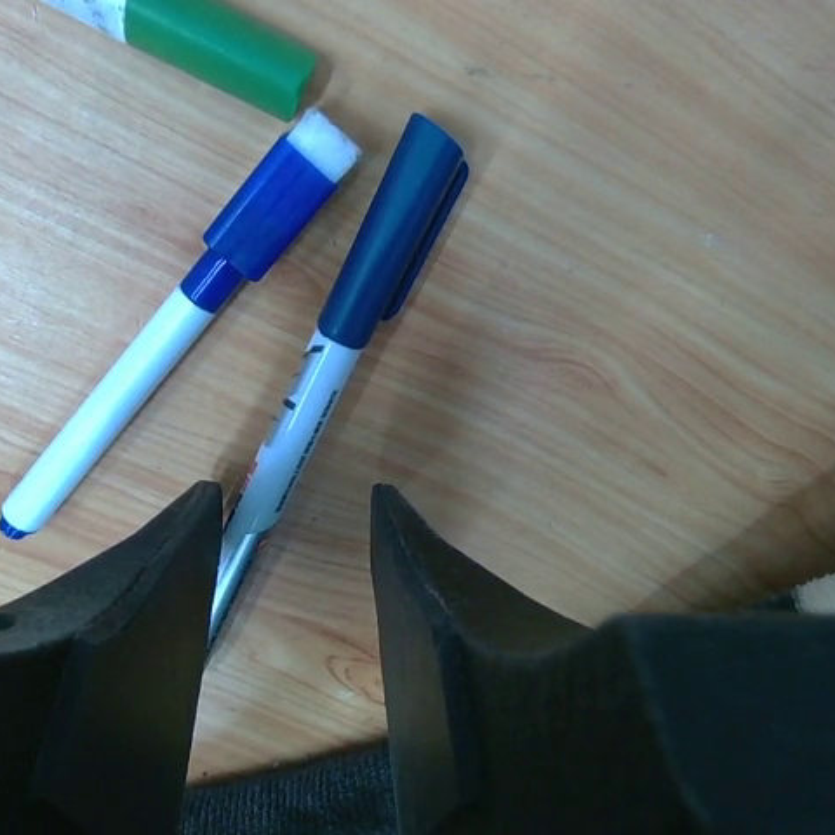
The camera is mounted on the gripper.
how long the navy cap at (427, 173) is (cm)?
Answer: ~4.1 centimetres
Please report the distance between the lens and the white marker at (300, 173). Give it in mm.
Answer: ~115 millimetres
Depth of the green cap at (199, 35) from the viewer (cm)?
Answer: ~10.8 centimetres
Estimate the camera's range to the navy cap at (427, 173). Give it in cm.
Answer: ~11.6 centimetres
